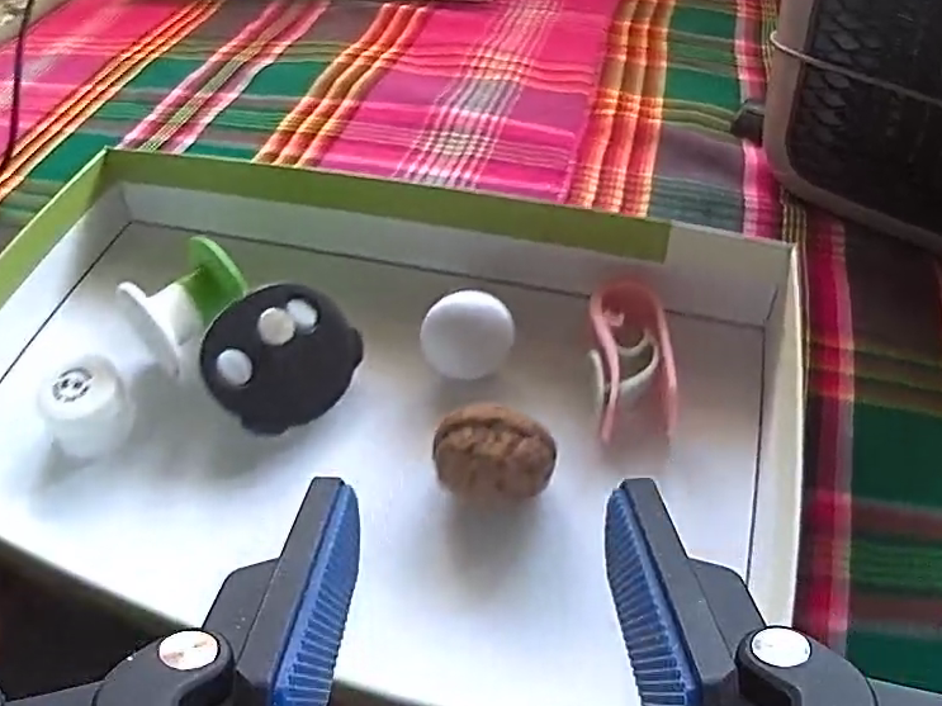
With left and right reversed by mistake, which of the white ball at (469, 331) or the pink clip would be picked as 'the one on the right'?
the white ball

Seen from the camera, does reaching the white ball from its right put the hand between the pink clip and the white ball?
yes

